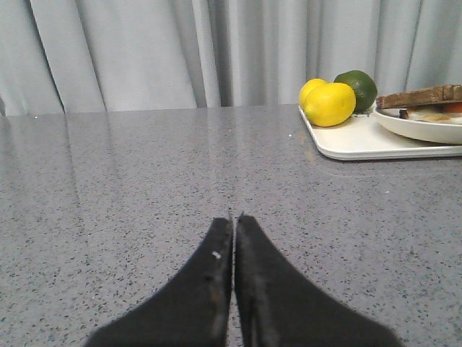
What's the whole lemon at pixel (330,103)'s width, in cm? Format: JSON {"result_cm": 7.4}
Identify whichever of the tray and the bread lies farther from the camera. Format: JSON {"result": "tray"}
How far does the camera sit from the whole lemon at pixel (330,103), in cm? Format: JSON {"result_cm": 49.8}
